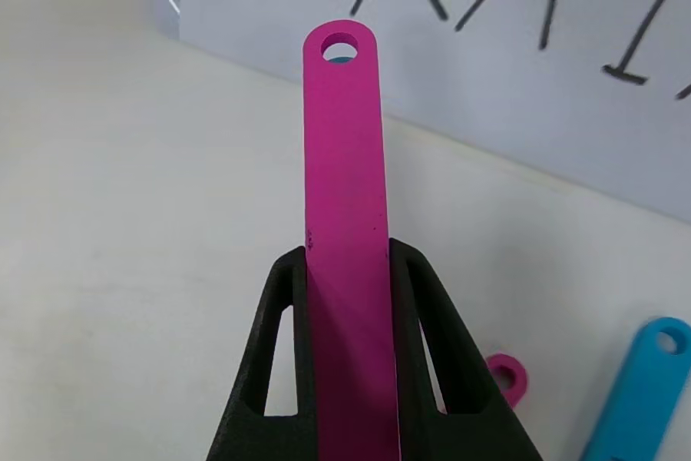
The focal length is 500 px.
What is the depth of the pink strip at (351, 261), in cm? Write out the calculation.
Real size ≈ 2.0 cm
Opposite edges: (306, 265), (389, 259)
Size in pixels = sqrt((389 - 306)^2 + (265 - 259)^2) = 83 px
Distance = focal length * real size / size in pixels = 500 * 2.0 / 83 = 12.0 cm
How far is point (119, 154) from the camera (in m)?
0.236
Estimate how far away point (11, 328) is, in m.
0.214
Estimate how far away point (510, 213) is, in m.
0.202
